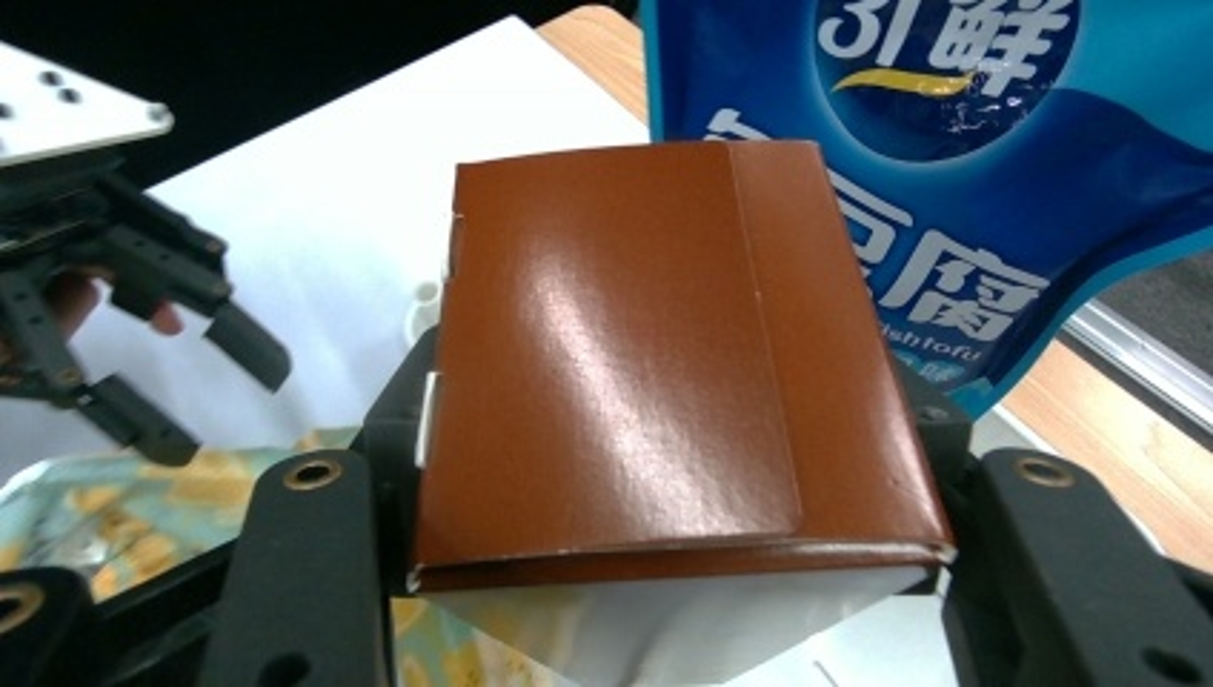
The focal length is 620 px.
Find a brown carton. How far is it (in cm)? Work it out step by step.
Location: (645, 356)
Opposite edges: (421, 415), (911, 415)
Apparent size = 911 − 421 = 490 px
True size ≈ 5.9 cm
Depth = focal length × true size ÷ apparent size = 620 × 5.9 ÷ 490 = 7.5 cm
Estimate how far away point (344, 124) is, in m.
0.475
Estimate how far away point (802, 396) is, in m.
0.075
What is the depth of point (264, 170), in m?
0.456
